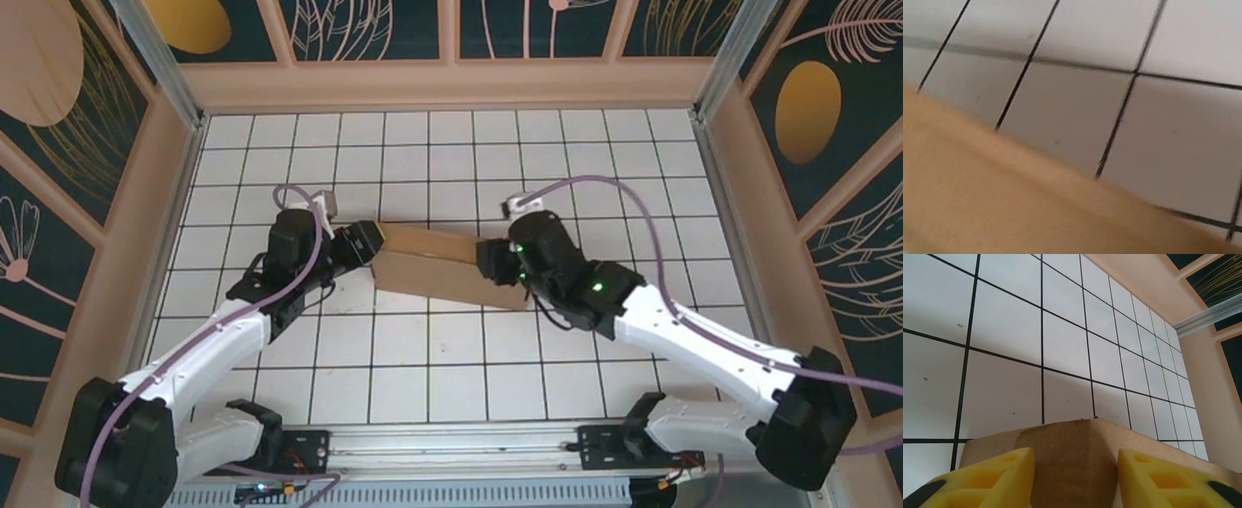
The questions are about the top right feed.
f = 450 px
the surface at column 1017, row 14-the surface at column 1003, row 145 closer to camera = surface at column 1003, row 145
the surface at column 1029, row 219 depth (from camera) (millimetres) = 147
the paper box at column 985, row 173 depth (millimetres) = 160
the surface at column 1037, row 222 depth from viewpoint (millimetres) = 145
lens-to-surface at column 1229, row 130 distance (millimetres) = 300
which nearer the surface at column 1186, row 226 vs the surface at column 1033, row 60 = surface at column 1186, row 226
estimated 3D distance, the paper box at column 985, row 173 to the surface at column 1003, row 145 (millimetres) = 11
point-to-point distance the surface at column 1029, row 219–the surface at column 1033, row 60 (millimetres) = 267
